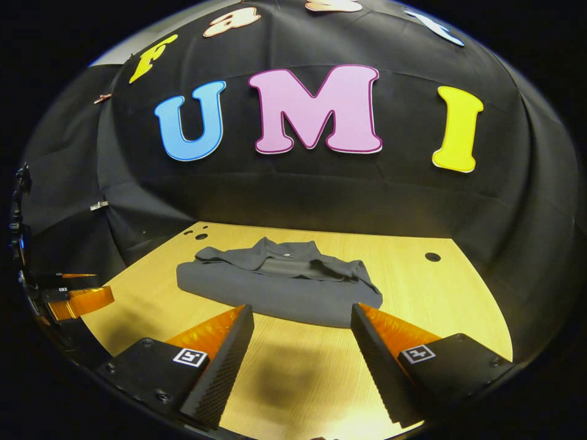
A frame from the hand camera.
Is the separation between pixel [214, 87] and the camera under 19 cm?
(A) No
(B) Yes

A

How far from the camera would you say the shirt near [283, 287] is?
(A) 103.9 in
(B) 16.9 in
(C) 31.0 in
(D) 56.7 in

B

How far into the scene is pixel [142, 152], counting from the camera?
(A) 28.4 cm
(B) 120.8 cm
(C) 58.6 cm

C

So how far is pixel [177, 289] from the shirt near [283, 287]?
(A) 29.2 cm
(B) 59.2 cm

A

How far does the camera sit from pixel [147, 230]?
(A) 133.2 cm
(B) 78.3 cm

B

